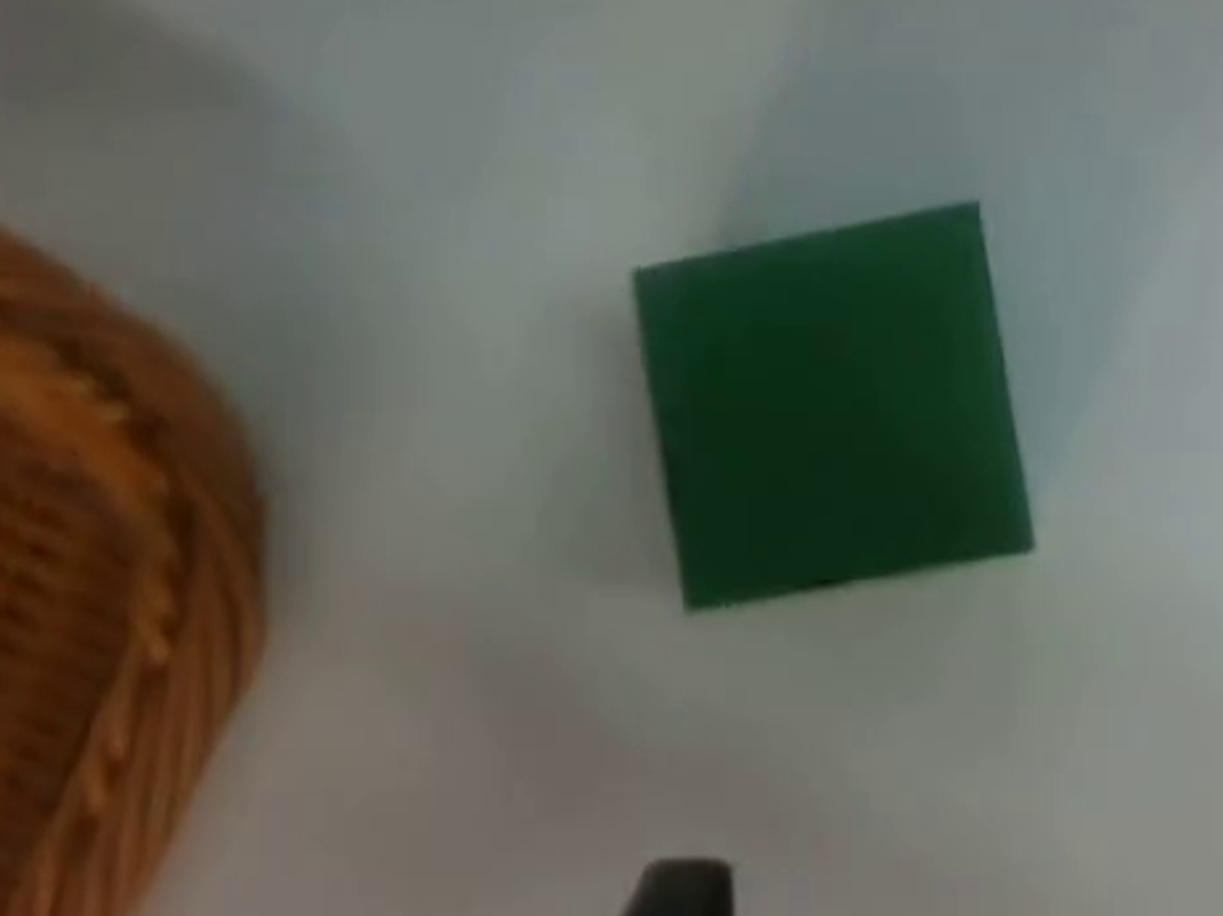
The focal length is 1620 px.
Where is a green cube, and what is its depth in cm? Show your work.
Position in the image: (829, 387)
Edges: (660, 435), (1005, 378)
Apparent size = sqrt((1005 - 660)^2 + (435 - 378)^2) = 350 px
Real size ≈ 4.8 cm
Depth = focal length * real size / apparent size = 1620 * 4.8 / 350 = 22.2 cm
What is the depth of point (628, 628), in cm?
27.5
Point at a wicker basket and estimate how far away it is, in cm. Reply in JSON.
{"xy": [64, 814], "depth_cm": 21.7}
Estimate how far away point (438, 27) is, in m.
0.28
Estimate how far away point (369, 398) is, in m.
0.28
